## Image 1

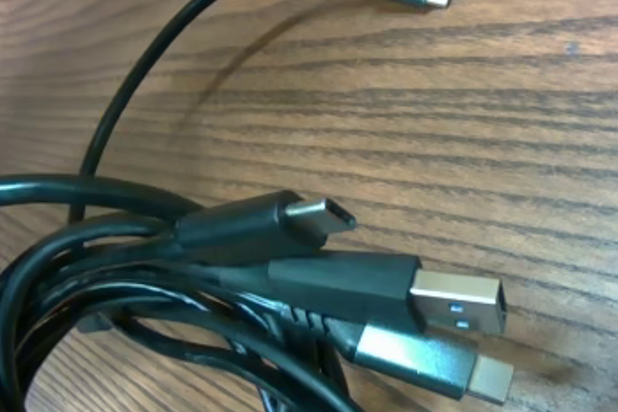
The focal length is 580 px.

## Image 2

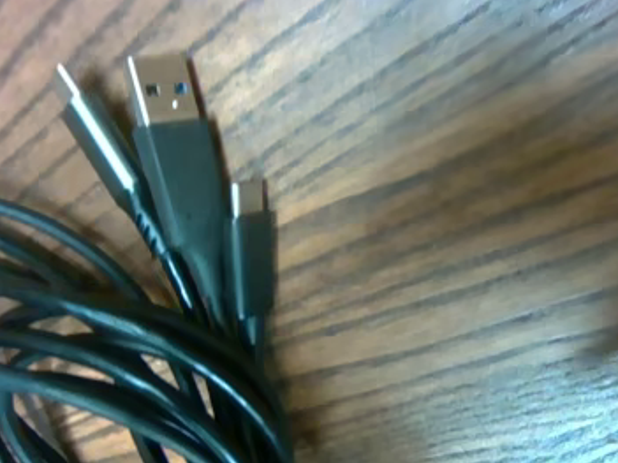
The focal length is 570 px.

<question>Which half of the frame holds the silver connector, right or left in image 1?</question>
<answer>right</answer>
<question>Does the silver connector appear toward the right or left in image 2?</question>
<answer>left</answer>
